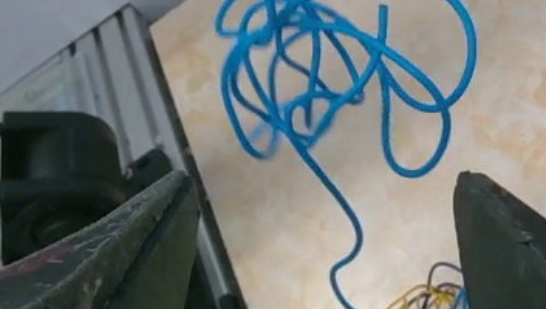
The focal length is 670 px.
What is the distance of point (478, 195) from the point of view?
0.126 metres

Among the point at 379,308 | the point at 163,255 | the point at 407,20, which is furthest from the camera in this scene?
the point at 407,20

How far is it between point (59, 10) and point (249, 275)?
36.7 cm

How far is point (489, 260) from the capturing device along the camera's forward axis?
0.385 feet

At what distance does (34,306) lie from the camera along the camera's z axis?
0.260 feet

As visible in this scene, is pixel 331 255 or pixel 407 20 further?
pixel 407 20

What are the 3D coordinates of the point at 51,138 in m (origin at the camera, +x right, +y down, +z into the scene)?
(-0.126, -0.010, 0.401)

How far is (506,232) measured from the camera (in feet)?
0.347

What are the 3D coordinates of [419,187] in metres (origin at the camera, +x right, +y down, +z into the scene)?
(0.095, 0.021, 0.424)

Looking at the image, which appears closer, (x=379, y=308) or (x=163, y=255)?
(x=163, y=255)

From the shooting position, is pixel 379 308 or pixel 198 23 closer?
pixel 379 308

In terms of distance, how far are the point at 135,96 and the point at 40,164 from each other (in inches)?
9.15

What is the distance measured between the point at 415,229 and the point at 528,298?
12.67 inches

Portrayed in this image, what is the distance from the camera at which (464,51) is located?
17.97 inches

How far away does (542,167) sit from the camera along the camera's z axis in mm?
387

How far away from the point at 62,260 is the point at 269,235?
37.2 cm

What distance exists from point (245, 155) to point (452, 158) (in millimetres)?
164

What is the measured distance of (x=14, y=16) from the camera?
2.185 ft

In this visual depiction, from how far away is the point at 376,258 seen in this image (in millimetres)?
416

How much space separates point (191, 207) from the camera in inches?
5.90

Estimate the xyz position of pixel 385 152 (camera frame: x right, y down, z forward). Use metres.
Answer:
(0.077, -0.002, 0.446)

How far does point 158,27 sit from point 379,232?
33.8 cm

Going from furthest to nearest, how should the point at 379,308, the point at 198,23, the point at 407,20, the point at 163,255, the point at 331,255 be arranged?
the point at 198,23 → the point at 407,20 → the point at 331,255 → the point at 379,308 → the point at 163,255
